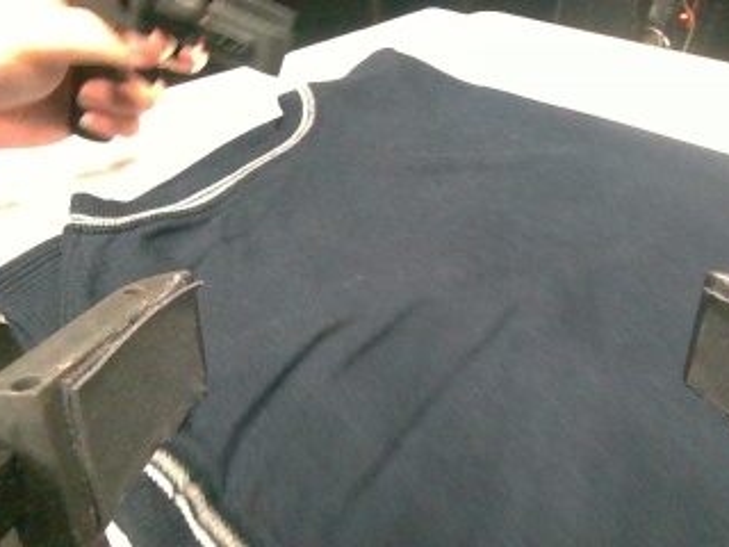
What's nearer the camera in this picture, the striped hem near [190, 497] or the point at [431, 343]? Reply in plain English.
Answer:
The closer one is the striped hem near [190, 497].
Hey, which is nearer the camera, the point at [554, 117] or the point at [568, 520]? Reply in plain English.
Answer:
The point at [568, 520], it seems.
Give me the difference in range between the point at [247, 149] and the point at [244, 283], the first being farther. Give it in cm. No need to be exact. Reply in plain English.
Answer:
Around 10 centimeters, I think.
What's the z-distance of the point at [251, 256] from the camera? Give it in cm. No need to be exact. Reply in plain English.
Answer:
24 centimeters.
Please report the distance between the lens and the point at [709, 165]. Give it in cm. No need to be exact. Reply in plain English.
Answer:
Estimated at 26 centimeters.
Now find how far the striped hem near [190, 497] is from the point at [244, 283]. Give it in cm. No need to be exact. Reply in plain English.
Answer:
The distance is about 10 centimeters.
